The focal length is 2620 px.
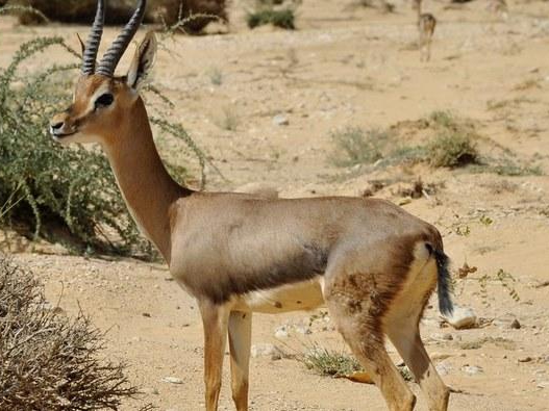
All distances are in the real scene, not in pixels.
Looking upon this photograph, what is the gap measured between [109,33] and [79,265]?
89.0 ft

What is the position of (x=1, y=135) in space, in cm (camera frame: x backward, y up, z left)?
(-2223, 59, 232)

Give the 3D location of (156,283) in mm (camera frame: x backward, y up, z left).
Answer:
(-20998, -627, 945)

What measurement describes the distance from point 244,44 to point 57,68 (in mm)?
23551

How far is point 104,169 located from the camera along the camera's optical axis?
22.6m

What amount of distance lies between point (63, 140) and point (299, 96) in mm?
23388

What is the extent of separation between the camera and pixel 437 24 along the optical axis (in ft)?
178

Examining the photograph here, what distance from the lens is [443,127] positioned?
31.9 m

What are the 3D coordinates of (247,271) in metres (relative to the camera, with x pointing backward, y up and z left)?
(-13.21, -0.33, 0.14)

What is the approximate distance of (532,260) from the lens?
71.6 ft

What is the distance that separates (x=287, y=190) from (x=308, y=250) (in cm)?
1425

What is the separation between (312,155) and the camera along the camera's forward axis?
32.6 metres

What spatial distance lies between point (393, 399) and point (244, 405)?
1461 mm

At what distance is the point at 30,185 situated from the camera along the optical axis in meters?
22.4

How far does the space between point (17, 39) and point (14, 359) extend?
34.9 m

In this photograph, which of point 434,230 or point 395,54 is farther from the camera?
point 395,54

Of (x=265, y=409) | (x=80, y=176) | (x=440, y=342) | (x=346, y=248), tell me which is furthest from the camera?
(x=80, y=176)

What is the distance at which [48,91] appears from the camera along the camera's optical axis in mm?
28057

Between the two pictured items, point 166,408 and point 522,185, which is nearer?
point 166,408

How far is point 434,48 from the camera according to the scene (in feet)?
152

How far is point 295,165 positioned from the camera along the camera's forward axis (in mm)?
31594

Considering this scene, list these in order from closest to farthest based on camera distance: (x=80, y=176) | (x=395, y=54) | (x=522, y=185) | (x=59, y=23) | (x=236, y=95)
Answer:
(x=80, y=176) → (x=522, y=185) → (x=236, y=95) → (x=395, y=54) → (x=59, y=23)

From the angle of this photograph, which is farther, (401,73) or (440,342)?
(401,73)
